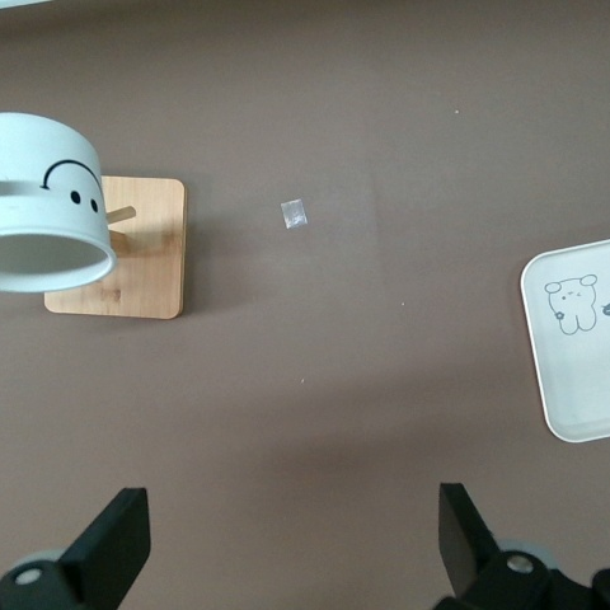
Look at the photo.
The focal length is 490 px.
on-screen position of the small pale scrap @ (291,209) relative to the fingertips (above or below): above
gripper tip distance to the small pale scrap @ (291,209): 43.8 centimetres
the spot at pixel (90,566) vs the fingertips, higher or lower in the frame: lower
